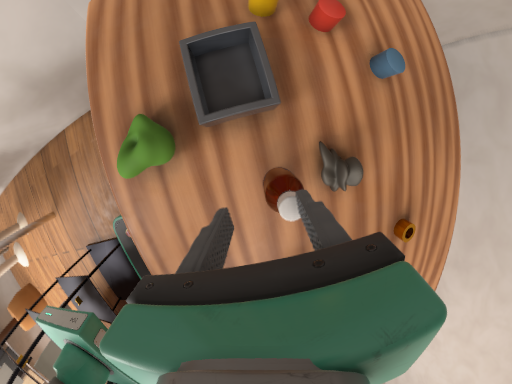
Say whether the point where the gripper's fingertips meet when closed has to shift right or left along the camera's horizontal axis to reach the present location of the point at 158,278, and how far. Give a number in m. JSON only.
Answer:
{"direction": "left", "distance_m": 0.052}

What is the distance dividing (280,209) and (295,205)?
15 millimetres

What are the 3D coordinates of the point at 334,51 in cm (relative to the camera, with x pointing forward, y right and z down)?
(24.0, 12.5, -22.4)

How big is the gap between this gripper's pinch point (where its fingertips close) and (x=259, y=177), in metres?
0.108

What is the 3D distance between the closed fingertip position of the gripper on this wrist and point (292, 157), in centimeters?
12.7

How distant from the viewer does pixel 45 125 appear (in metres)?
0.649

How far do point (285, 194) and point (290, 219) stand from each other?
2.5 centimetres

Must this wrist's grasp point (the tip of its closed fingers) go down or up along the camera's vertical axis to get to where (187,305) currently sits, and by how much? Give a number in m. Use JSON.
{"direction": "down", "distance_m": 0.023}

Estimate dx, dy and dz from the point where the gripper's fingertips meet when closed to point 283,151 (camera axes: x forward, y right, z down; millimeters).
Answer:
(93, 32, -76)

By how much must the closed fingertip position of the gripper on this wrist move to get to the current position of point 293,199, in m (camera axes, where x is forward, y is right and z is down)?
(-0.005, 0.027, -0.011)

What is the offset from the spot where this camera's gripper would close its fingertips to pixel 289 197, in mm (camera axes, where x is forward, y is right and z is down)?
(-5, 24, -13)

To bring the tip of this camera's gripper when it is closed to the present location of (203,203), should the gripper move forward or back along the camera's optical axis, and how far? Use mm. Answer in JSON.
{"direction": "forward", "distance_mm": 104}

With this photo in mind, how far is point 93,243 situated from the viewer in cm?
109.0

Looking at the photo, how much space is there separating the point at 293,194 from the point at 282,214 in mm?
22

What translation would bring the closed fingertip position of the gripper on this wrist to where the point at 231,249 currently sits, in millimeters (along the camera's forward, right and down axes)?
(128, -48, 77)

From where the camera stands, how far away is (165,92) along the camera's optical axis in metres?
0.241

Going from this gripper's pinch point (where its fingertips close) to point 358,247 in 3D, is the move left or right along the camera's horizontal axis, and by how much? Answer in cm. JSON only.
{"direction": "right", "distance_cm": 3.1}

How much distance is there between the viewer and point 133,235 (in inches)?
11.59

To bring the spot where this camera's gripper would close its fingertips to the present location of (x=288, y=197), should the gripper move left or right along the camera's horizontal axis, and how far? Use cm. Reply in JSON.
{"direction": "right", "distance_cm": 2.3}

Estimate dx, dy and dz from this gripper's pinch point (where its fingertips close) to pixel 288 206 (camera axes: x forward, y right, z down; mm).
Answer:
(-3, 23, -4)
